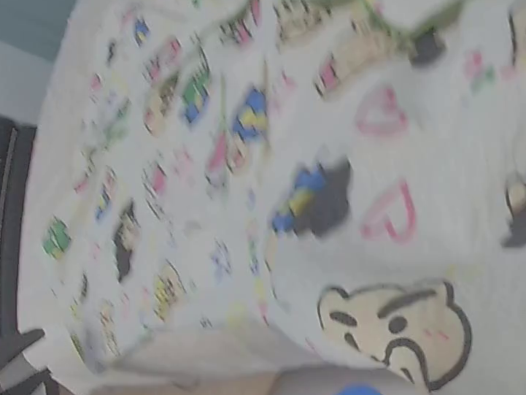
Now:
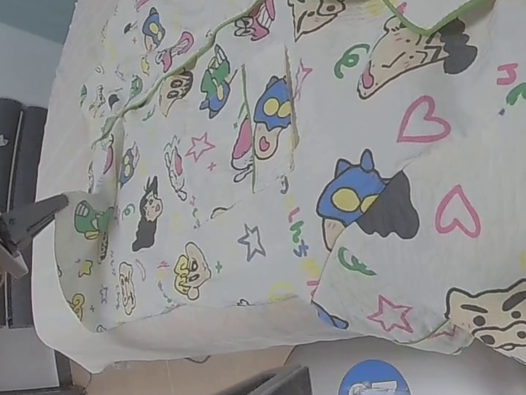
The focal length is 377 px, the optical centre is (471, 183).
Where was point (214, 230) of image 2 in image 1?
[189, 247]
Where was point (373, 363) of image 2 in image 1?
[358, 388]
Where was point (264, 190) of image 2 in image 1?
[233, 204]
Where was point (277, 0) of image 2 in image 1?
[263, 4]
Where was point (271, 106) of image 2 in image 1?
[246, 117]
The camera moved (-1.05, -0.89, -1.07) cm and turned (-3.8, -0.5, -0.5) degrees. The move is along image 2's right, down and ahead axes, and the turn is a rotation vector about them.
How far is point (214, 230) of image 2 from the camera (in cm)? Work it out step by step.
In image 1: (189, 247)
Lens distortion: too large to triangulate
Depth by eye ≈ 21.7 cm
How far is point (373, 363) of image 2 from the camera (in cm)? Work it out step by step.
In image 1: (358, 388)
Lens distortion: too large to triangulate
Depth by eye ≈ 35.6 cm
